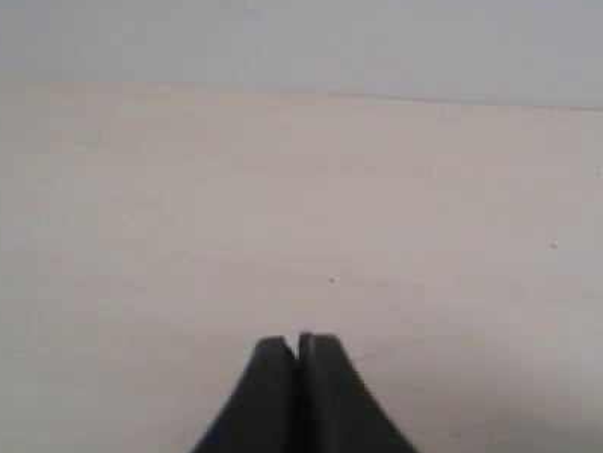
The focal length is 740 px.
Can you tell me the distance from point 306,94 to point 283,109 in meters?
0.040

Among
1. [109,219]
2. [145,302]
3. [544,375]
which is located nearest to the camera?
[544,375]

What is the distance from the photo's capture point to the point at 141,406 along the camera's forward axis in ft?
1.197

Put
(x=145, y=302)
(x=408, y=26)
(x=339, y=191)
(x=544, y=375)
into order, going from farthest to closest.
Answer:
(x=408, y=26) > (x=339, y=191) > (x=145, y=302) > (x=544, y=375)

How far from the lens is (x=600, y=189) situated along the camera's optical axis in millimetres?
554

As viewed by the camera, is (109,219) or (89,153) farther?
(89,153)

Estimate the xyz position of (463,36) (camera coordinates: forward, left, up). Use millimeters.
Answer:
(644, -140, 165)

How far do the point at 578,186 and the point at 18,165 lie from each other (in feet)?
1.369

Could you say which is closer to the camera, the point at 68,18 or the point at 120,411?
the point at 120,411

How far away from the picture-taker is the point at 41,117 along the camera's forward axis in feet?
2.055

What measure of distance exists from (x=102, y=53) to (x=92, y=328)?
34.4cm

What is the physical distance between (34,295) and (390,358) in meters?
0.207

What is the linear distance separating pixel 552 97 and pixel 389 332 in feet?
1.179

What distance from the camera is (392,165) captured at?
0.575 m

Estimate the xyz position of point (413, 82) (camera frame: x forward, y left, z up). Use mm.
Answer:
(672, -101, 131)

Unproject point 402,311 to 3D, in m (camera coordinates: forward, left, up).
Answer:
(0.430, -0.058, -0.049)

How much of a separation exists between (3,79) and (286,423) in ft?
2.220

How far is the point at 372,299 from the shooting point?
1.436 feet

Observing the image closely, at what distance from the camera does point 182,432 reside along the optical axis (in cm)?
35.3

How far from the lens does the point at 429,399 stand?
37.5 centimetres

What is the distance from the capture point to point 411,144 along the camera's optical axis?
60.5 cm

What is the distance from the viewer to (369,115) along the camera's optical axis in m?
0.649

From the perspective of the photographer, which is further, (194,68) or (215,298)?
(194,68)
